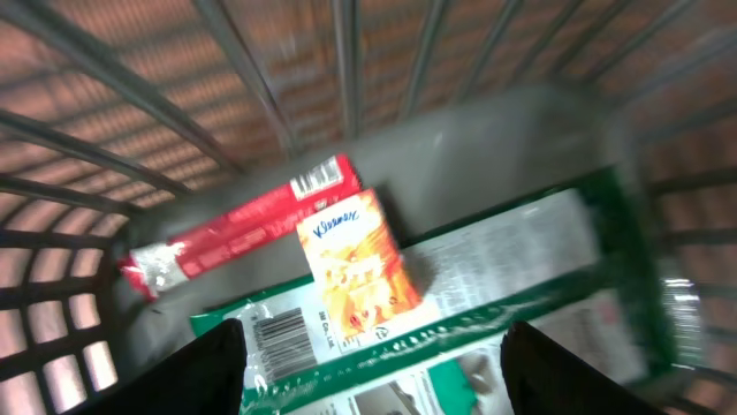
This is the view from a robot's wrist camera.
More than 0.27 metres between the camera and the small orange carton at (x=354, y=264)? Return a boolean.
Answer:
False
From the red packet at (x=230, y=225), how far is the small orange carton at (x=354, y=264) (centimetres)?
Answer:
Close to 8.6 centimetres.
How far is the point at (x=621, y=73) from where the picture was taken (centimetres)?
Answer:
About 23.0 centimetres.
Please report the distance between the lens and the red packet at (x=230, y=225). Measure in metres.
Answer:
It's about 0.233 metres away.
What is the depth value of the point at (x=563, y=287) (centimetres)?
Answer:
About 23.7 centimetres from the camera.
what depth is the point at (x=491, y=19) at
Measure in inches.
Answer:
That's 6.1 inches.
